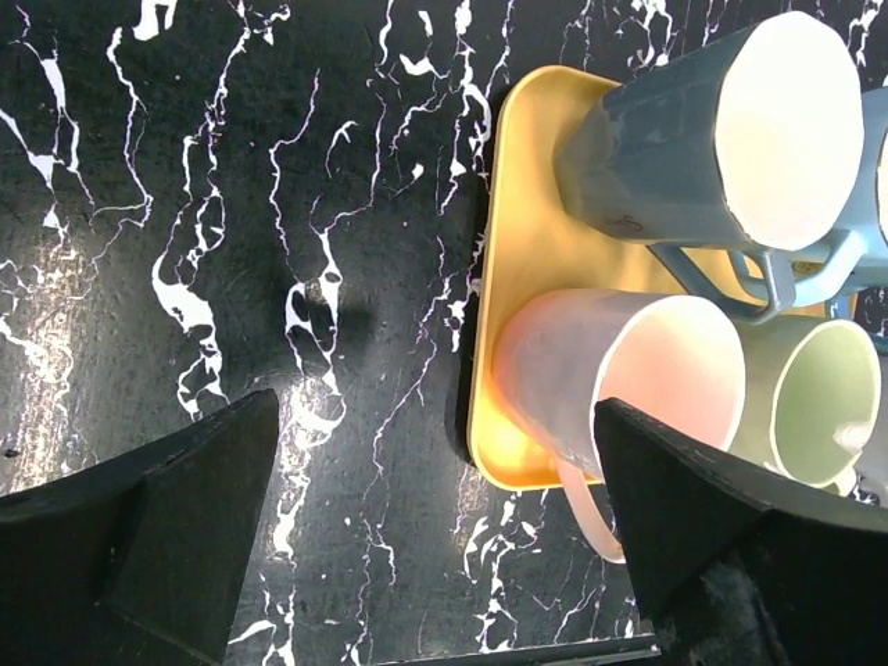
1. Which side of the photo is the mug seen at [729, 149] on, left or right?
right
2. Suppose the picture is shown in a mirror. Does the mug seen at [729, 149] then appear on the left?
yes
